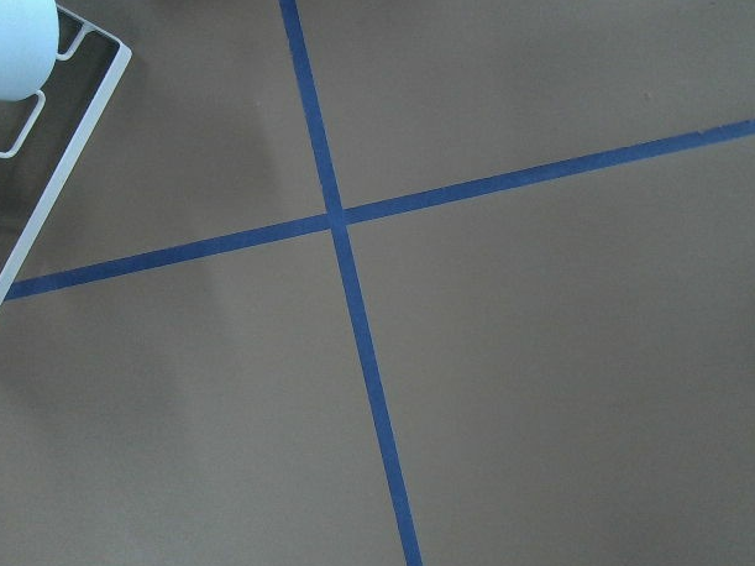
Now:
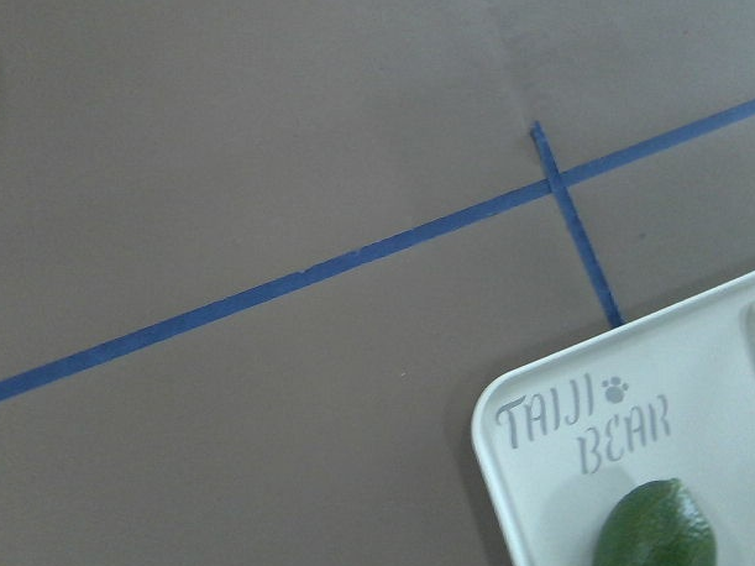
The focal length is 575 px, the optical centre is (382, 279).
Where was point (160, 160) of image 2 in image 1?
[595, 11]
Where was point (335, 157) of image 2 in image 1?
[747, 29]
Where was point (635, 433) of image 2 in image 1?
out of view
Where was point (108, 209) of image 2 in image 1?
[546, 51]
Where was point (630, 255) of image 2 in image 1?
out of view
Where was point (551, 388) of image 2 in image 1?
out of view
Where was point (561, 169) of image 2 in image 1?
out of view
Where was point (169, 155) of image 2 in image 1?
[604, 7]
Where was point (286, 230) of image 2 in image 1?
[693, 92]
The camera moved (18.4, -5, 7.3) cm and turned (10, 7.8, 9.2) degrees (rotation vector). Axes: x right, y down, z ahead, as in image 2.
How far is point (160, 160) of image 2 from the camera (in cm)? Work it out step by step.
In image 1: (595, 11)
Lens distortion: small
Without the rotation = (595, 11) rotated by (-10, -7.8, -9.2) degrees = (466, 110)
Shift in x = 466 - 160 = 306 px
Pixels from centre = 466 - 382 = 84 px
Depth = (focal length × move right - pixels from centre × move ahead) / shift = (575 × 18.4 - 84 × 7.3) / 306 = (10580 - 613.2) / 306 = 9966.8 / 306 = 32.6 cm
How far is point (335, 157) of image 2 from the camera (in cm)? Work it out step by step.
In image 1: (747, 29)
Lens distortion: small
Without the rotation = (747, 29) rotated by (-10, -7.8, -9.2) degrees = (597, 111)
Shift in x = 597 - 335 = 262 px
Pixels from centre = 597 - 382 = 215 px
Depth = (focal length × move right - pixels from centre × move ahead) / shift = (575 × 18.4 - 215 × 7.3) / 262 = (10580 - 1569.5) / 262 = 9010.5 / 262 = 34.4 cm
